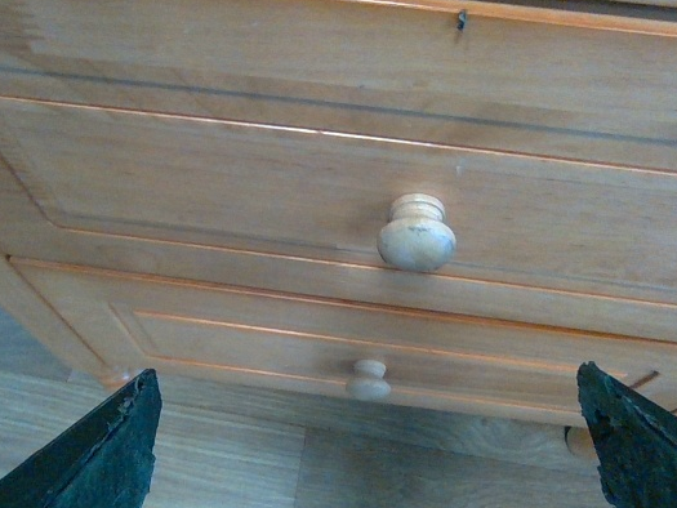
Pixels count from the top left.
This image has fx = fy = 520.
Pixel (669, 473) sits 3.0 inches from the camera.
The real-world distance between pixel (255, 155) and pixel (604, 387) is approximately 4.7 inches.
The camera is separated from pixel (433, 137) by 6.0 inches.
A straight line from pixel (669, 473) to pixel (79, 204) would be 7.9 inches long.
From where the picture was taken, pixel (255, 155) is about 6.5 inches away.
